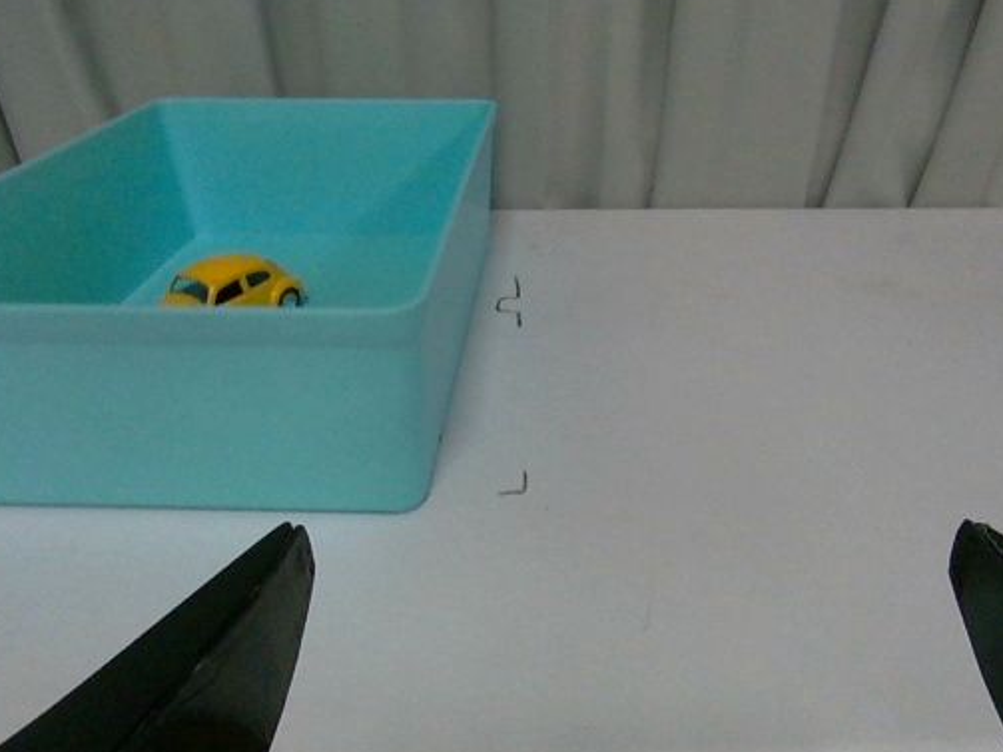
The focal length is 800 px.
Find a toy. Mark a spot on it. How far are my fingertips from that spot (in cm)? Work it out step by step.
Where the fingertips would meet: pixel (617, 530), depth ≈ 10.2 cm
Toy: pixel (222, 280), depth ≈ 47.8 cm
Ahead = object depth - fingertip depth = 47.8 - 10.2 = 37.6 cm
Right of the fingertips ≈ -20.5 cm
Down from the fingertips ≈ -7.1 cm
Total distance = √(ahead² + right² + down²) = √(37.6² + (-20.5)² + (-7.1)²) = 43.4 cm
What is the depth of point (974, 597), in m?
0.096
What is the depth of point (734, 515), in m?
0.356
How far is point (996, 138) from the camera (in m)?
0.596
